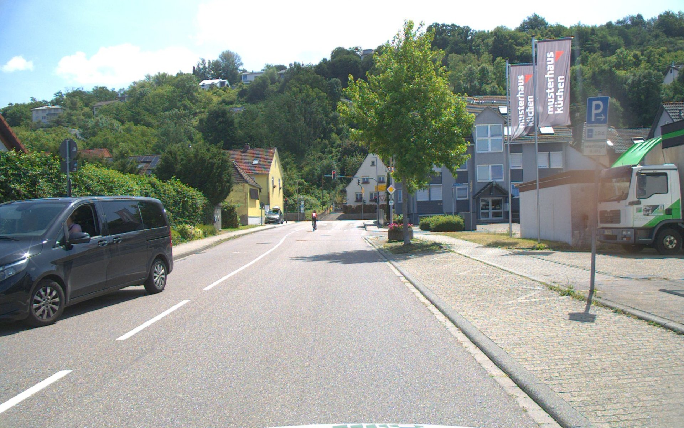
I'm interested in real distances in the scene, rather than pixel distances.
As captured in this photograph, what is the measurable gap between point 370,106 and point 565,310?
14735 millimetres

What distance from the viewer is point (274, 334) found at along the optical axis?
719 centimetres

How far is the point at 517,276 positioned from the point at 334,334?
6.00 meters

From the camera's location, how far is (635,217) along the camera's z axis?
16.8 meters

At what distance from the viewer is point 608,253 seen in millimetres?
17083

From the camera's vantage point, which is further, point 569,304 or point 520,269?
point 520,269

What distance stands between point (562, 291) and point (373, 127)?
40.7ft

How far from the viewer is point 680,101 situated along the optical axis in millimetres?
46269

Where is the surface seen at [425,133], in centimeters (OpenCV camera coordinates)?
(280, -263, 2071)

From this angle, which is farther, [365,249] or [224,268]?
[365,249]

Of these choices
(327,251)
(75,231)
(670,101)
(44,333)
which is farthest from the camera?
(670,101)

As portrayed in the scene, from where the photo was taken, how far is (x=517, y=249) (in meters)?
18.8

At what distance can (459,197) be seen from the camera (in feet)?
182

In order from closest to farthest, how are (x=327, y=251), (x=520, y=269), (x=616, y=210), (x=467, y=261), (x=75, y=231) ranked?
(x=75, y=231) → (x=520, y=269) → (x=467, y=261) → (x=616, y=210) → (x=327, y=251)

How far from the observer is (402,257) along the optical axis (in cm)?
1844

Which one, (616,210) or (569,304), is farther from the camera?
(616,210)

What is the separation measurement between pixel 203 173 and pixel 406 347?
34890 millimetres

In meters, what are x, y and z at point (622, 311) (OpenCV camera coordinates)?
(3.72, 1.29, 7.78)

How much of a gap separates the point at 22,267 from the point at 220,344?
11.2 ft

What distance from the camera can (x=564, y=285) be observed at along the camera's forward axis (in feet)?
33.1

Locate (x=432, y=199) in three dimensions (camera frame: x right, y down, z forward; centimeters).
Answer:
(819, -99, 5539)

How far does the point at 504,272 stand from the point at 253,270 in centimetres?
655

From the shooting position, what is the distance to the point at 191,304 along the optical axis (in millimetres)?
9642
